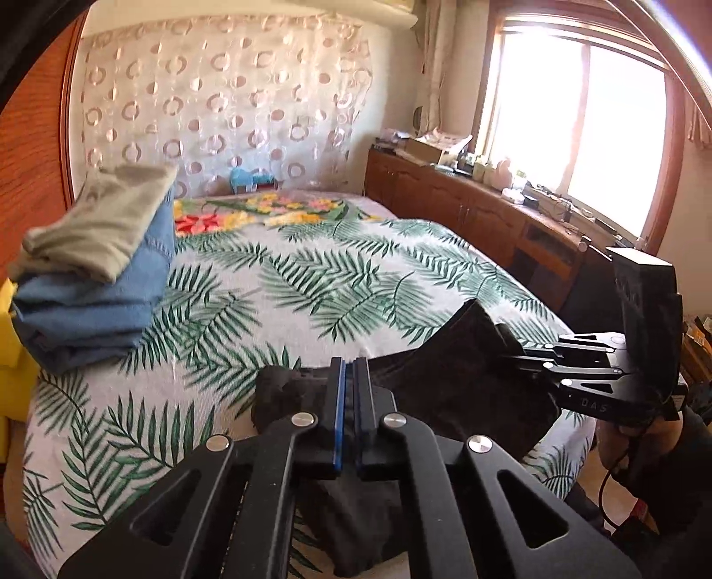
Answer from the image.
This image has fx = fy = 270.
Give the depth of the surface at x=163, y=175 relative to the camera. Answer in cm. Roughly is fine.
25 cm
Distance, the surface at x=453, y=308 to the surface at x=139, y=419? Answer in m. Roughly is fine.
0.34 m
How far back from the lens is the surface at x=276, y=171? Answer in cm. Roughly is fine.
185 cm
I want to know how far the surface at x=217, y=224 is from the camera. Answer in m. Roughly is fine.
0.99 m
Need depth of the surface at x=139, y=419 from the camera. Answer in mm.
147 mm
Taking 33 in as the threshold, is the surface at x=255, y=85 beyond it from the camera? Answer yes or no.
yes
